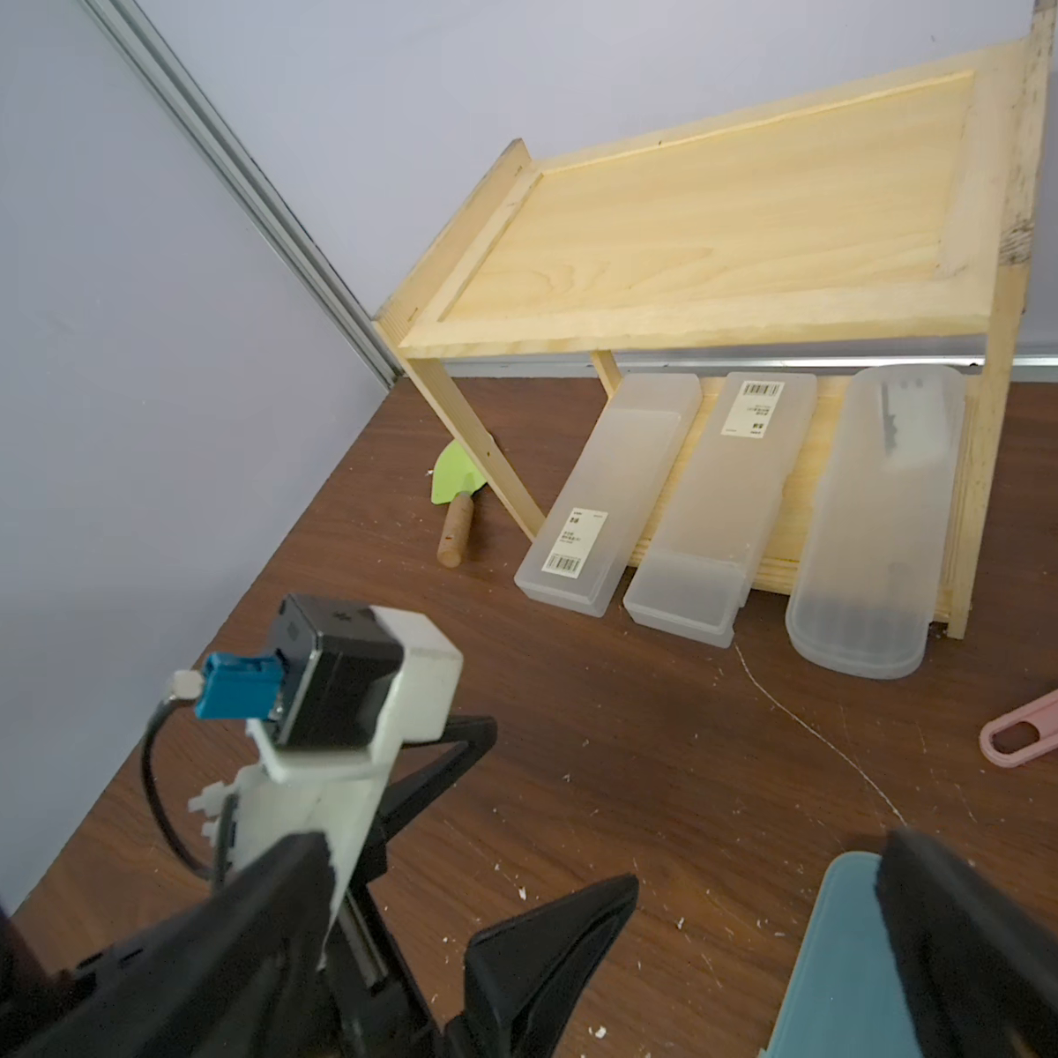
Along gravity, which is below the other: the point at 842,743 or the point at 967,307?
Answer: The point at 842,743.
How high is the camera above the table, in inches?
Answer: 14.6 inches.
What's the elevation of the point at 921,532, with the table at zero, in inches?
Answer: 1.7 inches.
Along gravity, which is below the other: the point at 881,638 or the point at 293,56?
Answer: The point at 881,638.
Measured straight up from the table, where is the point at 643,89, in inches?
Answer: 9.2 inches.
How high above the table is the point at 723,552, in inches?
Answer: 1.8 inches.
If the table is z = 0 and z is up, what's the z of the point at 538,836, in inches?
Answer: 0.0 inches.
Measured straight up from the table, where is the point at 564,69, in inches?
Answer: 10.2 inches.
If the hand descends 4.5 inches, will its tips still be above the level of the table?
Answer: Yep.
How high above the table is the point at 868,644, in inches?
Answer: 1.7 inches.
